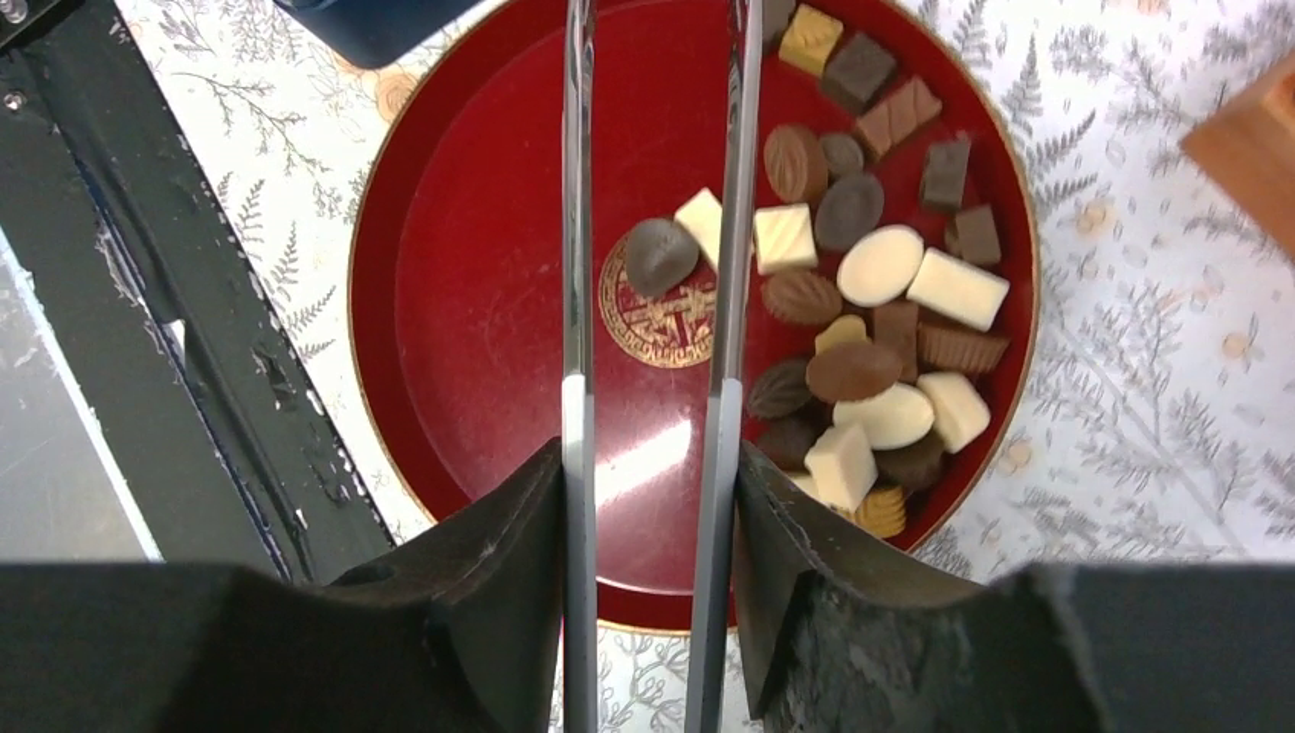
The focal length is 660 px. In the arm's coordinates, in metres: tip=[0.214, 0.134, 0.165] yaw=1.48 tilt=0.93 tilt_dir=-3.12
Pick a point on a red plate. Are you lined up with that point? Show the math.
Red plate: pixel (474, 306)
Spot straight below the gripper: (707, 430)
Gap right in the image ≈ -0.113 m
Gap up in the image ≈ 0.060 m
Image right, in the arm's axes = (cos(yaw), sin(yaw)) = (cos(1.48), sin(1.48)) = (0.091, 0.996)
Image up, in the arm's axes = (-sin(yaw), cos(yaw)) = (-0.996, 0.091)
Move = gap right × image right + gap up × image up = -0.113 × (0.091, 0.996) + 0.060 × (-0.996, 0.091) = (-0.070, -0.107) m
Target = tip + move = (0.214, 0.134) + (-0.070, -0.107) = (0.144, 0.027) m
Distance to move = √((-0.070)² + (-0.107)²) = 0.128 m
Lined up (within 0.02 m)? 0.128 ≥ 0.02, so no
